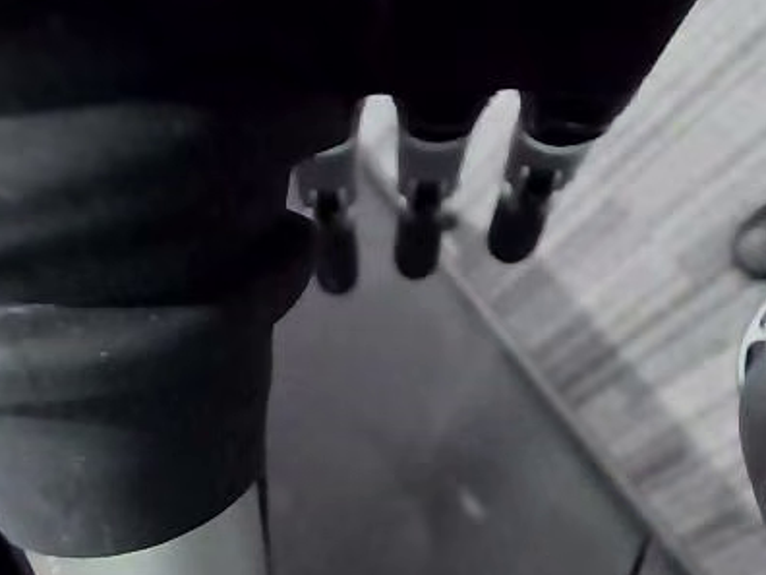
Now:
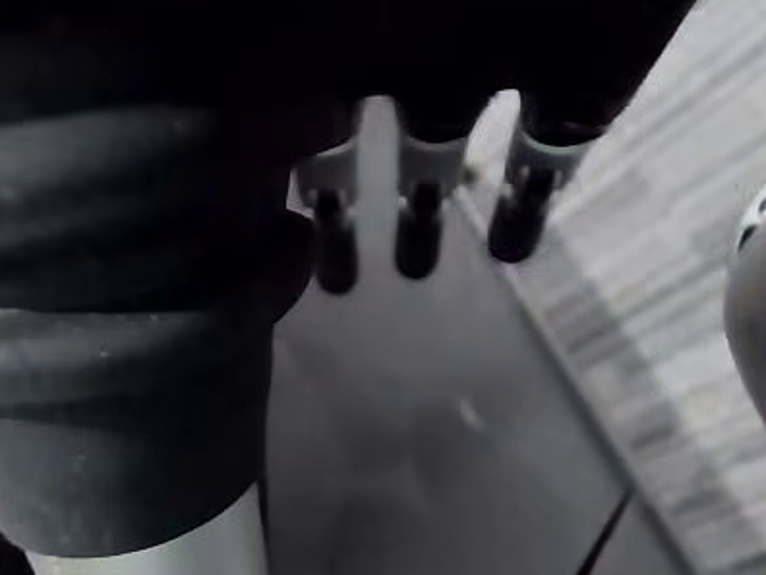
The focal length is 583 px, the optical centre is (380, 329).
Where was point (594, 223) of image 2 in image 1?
[581, 254]
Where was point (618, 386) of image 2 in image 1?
[623, 414]
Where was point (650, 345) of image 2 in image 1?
[651, 369]
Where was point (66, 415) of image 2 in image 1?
on the gripper
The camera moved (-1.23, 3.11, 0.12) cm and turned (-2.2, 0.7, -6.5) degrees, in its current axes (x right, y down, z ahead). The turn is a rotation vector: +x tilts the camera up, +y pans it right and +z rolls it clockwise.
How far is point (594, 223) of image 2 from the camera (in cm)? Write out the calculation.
In image 1: (581, 254)
Lens distortion: small
With the camera's turn undone = (581, 254) rotated by (2.2, -0.7, 6.5) degrees = (583, 254)
Disparity in y = 254 - 223 = 31 px
Pixels from centre = 254 - 329 = -75 px
Depth = (focal length * move down - pixels from centre * move ahead) / disparity = (583 * 3.11 - (-75) * 0.12) / 31 = (1813.13 - (-9)) / 31 = 1822.13 / 31 = 58.8 cm
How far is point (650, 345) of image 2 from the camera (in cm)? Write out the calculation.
In image 1: (651, 369)
Lens distortion: small
With the camera's turn undone = (651, 369) rotated by (2.2, -0.7, 6.5) degrees = (637, 376)
Disparity in y = 376 - 345 = 31 px
Pixels from centre = 376 - 329 = 47 px
Depth = (focal length * move down - pixels from centre * move ahead) / disparity = (583 * 3.11 - 47 * 0.12) / 31 = (1813.13 - 5.64) / 31 = 1807.49 / 31 = 58.3 cm
